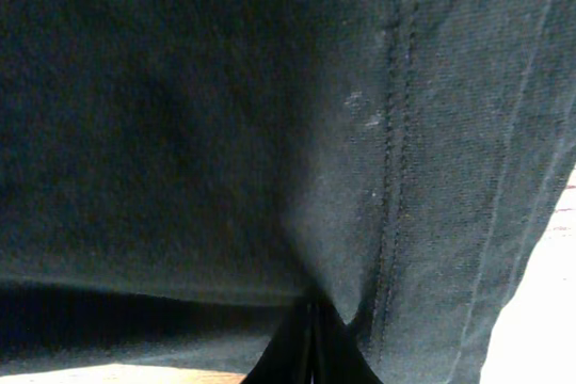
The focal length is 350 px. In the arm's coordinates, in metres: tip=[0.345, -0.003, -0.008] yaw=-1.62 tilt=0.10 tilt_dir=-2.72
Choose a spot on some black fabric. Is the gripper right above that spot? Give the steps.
Black fabric: pixel (243, 153)
Going straight down, the gripper lands at: (311, 306)
Error right in the image ≈ -0.015 m
Error up in the image ≈ 0.046 m
Image right, in the arm's axes = (cos(yaw), sin(yaw)) = (cos(-1.62), sin(-1.62)) = (-0.049, -0.999)
Image up, in the arm's axes = (-sin(yaw), cos(yaw)) = (0.999, -0.049)
Move = error right * image right + error up * image up = -0.015 * (-0.049, -0.999) + 0.046 * (0.999, -0.049) = (0.047, 0.013) m
Target = tip + move = (0.345, -0.003) + (0.047, 0.013) = (0.392, 0.010) m
Distance to move = sqrt(0.047^2 + 0.013^2) = 0.049 m
Lined up (within 0.02 m)? 0.049 >= 0.02, so no
